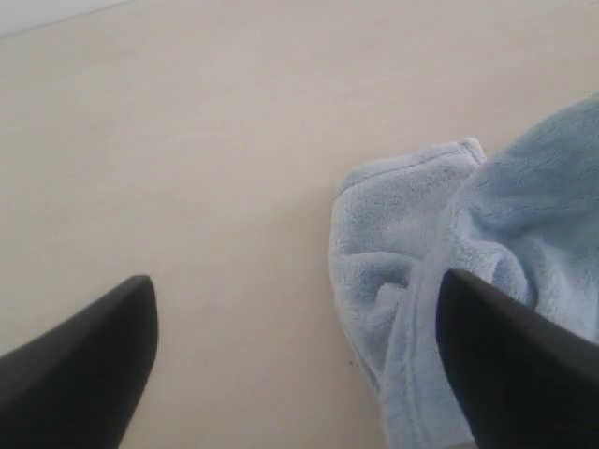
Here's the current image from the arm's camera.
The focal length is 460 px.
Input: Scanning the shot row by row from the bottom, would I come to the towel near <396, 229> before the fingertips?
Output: No.
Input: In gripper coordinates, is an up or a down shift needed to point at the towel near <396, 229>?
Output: Move the gripper down.
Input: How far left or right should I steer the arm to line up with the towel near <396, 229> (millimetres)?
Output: It's 70 millimetres right.
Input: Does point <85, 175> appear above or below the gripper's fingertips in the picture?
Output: In the picture, point <85, 175> is above the gripper's fingertips.
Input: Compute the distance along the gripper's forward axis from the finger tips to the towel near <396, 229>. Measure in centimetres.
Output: 20.7 centimetres or so.
